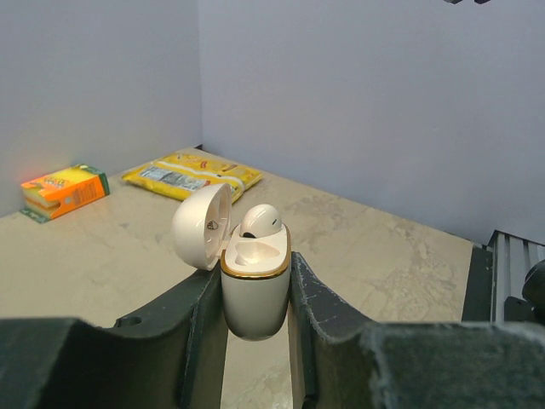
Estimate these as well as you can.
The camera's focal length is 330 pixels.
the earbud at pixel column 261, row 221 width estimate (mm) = 16
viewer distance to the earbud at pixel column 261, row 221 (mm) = 124
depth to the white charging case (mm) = 104
